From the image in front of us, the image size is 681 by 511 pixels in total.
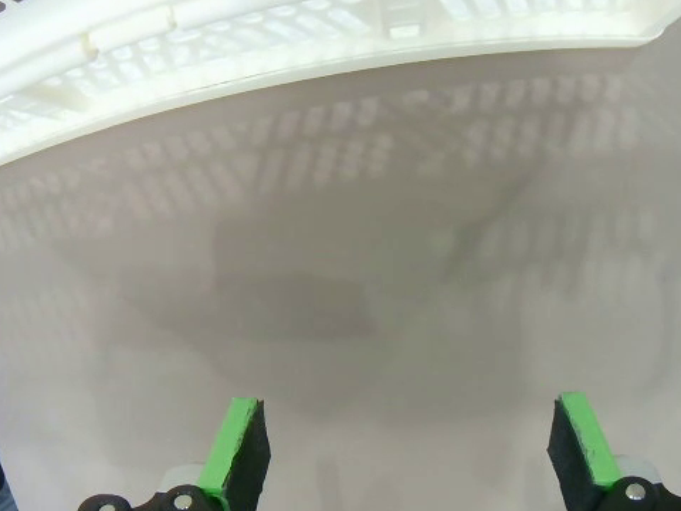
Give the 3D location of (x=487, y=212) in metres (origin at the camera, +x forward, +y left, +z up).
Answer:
(0.202, -0.059, 0.018)

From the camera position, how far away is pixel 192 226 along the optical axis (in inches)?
8.67

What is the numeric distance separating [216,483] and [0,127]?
0.191 m

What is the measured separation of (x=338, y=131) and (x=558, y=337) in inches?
4.96

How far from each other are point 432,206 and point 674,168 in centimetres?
11.0

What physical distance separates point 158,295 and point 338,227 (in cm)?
8.9

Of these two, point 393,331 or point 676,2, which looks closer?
point 676,2

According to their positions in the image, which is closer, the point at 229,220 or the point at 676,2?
the point at 676,2

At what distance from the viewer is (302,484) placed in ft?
0.730

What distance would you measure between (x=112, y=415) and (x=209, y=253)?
0.100m

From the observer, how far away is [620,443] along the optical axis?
0.656 ft

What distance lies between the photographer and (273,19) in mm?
149

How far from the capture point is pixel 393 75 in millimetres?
203

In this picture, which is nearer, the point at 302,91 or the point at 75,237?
the point at 302,91

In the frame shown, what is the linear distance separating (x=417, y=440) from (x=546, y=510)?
74 mm

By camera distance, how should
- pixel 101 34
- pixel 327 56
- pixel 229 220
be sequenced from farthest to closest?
1. pixel 229 220
2. pixel 327 56
3. pixel 101 34

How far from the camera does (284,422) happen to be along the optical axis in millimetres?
221

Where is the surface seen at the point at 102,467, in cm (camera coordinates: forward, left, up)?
(23.8, 12.8, -11.1)

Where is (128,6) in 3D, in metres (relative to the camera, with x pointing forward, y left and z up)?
(0.116, 0.056, 0.065)

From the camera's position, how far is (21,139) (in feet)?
0.698

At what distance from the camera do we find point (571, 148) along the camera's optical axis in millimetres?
195

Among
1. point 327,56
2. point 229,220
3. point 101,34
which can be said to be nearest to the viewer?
point 101,34

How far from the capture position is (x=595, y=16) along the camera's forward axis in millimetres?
163
